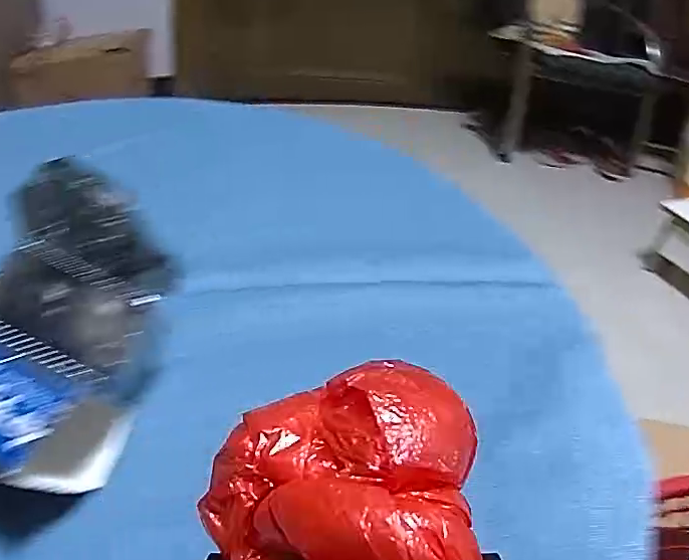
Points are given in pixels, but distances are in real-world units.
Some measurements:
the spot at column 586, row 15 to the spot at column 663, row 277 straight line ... 135.5 cm
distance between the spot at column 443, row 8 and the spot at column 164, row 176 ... 236.3 cm
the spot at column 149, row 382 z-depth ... 28.3 cm
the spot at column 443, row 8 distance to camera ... 249.0 cm
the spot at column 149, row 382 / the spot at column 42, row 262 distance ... 8.1 cm
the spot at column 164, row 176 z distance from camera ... 48.1 cm
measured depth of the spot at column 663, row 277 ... 165.7 cm
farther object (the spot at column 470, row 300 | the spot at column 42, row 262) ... The spot at column 470, row 300
